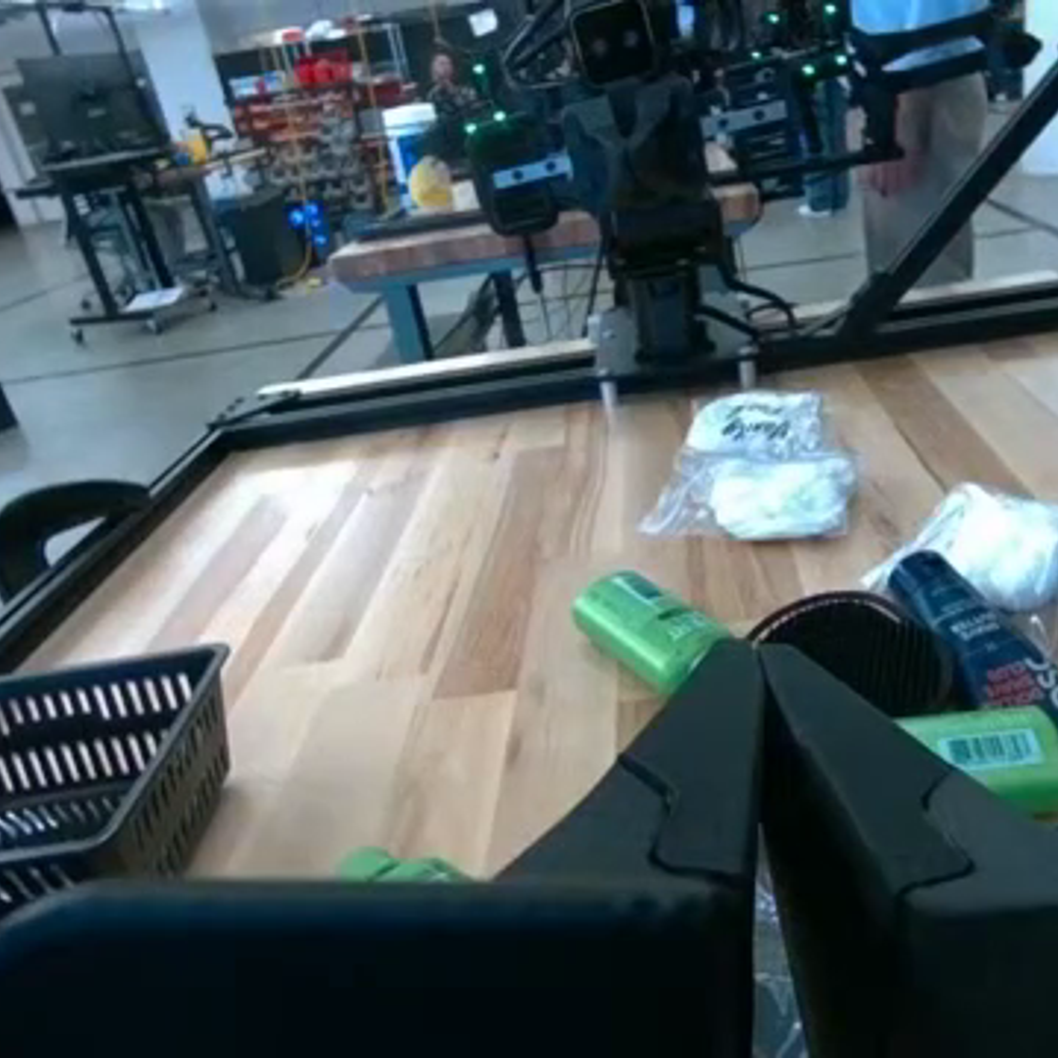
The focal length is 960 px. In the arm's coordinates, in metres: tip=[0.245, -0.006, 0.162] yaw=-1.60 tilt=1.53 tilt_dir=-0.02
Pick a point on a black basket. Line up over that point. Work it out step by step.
Black basket: at (33, 780)
Going straight down, the gripper lands: below the picture
Offset right in the picture: about -0.295 m
Offset up in the picture: about 0.224 m
Picture right, in the arm's axes = (cos(yaw), sin(yaw)) = (cos(-1.60), sin(-1.60)) = (-0.029, -1.000)
Picture up, in the arm's axes = (-sin(yaw), cos(yaw)) = (1.000, -0.029)
Move = offset right * picture right + offset up * picture up = -0.295 * (-0.029, -1.000) + 0.224 * (1.000, -0.029) = (0.233, 0.289) m
Target = tip + move = (0.245, -0.006) + (0.233, 0.289) = (0.478, 0.283) m
Length of the move = sqrt(0.233^2 + 0.289^2) = 0.371 m
Lined up before the move (within 0.02 m)? 0.371 >= 0.02, so no
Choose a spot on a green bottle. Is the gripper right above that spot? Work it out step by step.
Green bottle: at (636, 618)
Going straight down, the gripper lands: below the picture
Offset right in the picture: about -0.043 m
Offset up in the picture: about 0.267 m
Picture right, in the arm's axes = (cos(yaw), sin(yaw)) = (cos(-1.60), sin(-1.60)) = (-0.029, -1.000)
Picture up, in the arm's axes = (-sin(yaw), cos(yaw)) = (1.000, -0.029)
Move = offset right * picture right + offset up * picture up = -0.043 * (-0.029, -1.000) + 0.267 * (1.000, -0.029) = (0.268, 0.035) m
Target = tip + move = (0.245, -0.006) + (0.268, 0.035) = (0.513, 0.029) m
Length of the move = sqrt(0.268^2 + 0.035^2) = 0.270 m
Lined up (within 0.02 m)? 0.270 >= 0.02, so no
